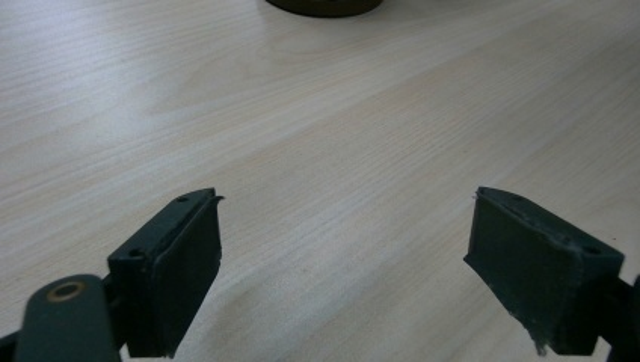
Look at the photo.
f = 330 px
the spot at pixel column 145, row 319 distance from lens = 64 millimeters
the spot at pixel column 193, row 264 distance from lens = 78 millimeters
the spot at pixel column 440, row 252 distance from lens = 132 millimeters
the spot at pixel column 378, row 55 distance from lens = 215 millimeters
